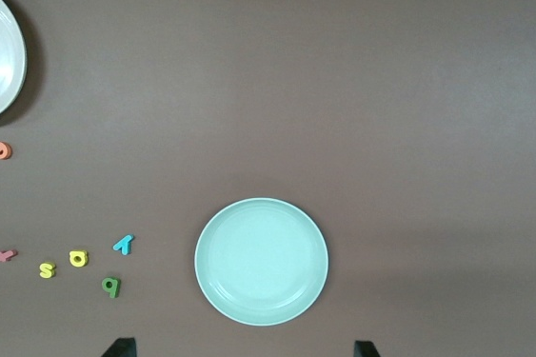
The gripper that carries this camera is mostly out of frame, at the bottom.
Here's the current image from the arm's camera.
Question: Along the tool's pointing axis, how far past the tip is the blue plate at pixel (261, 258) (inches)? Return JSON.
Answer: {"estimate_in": 15.7}

